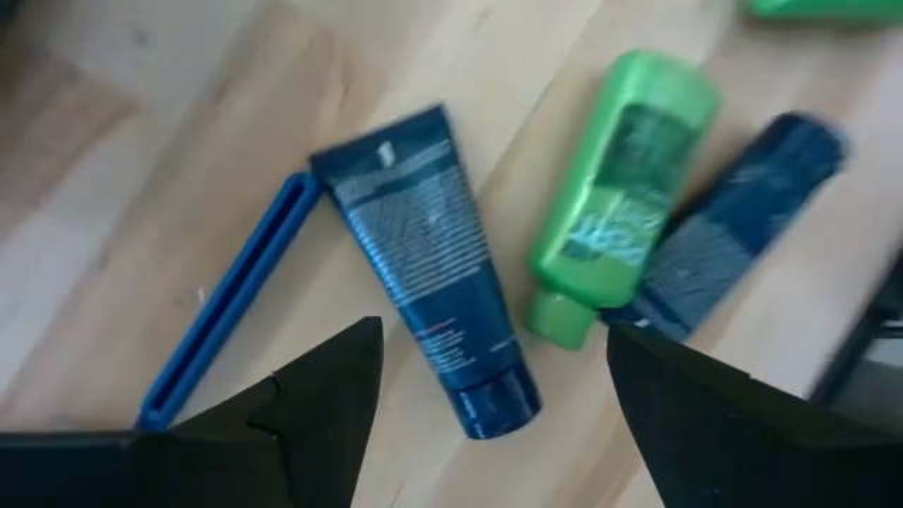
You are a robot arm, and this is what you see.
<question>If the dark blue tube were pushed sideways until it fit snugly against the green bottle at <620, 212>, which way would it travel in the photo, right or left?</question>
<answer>right</answer>
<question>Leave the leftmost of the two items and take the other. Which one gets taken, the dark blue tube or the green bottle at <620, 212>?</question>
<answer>the green bottle</answer>
